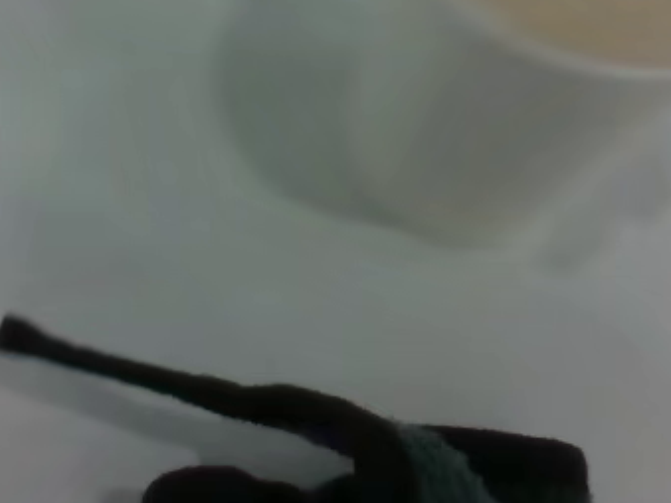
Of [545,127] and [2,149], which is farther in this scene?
[2,149]

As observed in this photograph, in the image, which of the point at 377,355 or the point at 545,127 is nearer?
the point at 545,127

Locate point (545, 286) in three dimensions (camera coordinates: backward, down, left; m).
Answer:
(-0.260, 0.007, -0.044)

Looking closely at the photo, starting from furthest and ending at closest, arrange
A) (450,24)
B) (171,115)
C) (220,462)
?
(171,115)
(220,462)
(450,24)

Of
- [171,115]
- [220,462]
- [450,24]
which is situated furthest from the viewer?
[171,115]

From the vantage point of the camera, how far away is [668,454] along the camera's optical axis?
25.0cm

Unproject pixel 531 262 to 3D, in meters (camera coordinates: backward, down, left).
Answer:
(-0.261, 0.002, -0.041)

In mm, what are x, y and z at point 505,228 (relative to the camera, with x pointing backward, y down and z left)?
(-255, -5, -35)

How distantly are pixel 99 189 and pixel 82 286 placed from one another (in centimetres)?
2.2

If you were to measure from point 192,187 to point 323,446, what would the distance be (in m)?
0.061

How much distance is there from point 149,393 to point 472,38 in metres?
0.094

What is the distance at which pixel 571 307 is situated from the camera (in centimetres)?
25.9

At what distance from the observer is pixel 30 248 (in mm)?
238

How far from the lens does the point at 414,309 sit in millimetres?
251

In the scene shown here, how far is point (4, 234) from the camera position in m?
0.239

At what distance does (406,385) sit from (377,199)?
4.1cm

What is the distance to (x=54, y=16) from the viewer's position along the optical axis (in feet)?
0.860

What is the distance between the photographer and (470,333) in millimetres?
251

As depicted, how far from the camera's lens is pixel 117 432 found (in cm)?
22.7

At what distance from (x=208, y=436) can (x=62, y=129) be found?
0.238 ft

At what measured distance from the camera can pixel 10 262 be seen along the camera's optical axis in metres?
0.236

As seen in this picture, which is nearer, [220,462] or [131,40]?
[220,462]
